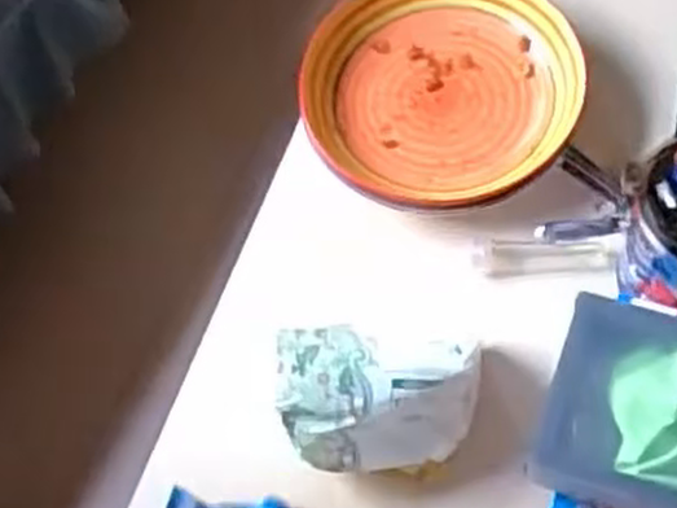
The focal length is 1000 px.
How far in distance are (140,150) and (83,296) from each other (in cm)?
21.6

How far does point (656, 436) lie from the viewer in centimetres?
52.9

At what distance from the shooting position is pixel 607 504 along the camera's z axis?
54.2cm

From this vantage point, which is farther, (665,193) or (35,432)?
(35,432)

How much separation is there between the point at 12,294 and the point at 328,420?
31.84 inches

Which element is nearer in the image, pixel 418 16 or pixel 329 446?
pixel 329 446

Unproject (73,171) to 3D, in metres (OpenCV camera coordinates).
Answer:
(-0.351, -0.109, 1.338)

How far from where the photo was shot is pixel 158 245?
4.598ft

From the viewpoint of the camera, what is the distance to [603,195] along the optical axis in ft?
2.286

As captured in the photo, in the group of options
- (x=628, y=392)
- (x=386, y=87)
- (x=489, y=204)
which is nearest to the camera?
(x=628, y=392)

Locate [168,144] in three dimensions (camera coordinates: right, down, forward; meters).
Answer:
(-0.237, -0.153, 1.408)

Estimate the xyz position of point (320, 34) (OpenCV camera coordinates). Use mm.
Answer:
(-13, -164, 749)

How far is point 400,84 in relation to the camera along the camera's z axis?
75.1 centimetres

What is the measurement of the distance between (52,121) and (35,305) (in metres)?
0.237

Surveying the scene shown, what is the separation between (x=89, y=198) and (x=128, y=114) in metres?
0.128

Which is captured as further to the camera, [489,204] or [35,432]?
[35,432]

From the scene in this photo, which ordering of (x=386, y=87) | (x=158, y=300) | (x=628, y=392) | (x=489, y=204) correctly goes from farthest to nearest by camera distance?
(x=158, y=300) > (x=386, y=87) > (x=489, y=204) > (x=628, y=392)

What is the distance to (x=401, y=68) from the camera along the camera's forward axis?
29.94 inches

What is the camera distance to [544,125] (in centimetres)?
70.0

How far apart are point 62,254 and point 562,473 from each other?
94.0 centimetres

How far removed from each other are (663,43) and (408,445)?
40.7 centimetres

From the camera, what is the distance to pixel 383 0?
0.761 metres

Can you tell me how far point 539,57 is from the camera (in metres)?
0.741
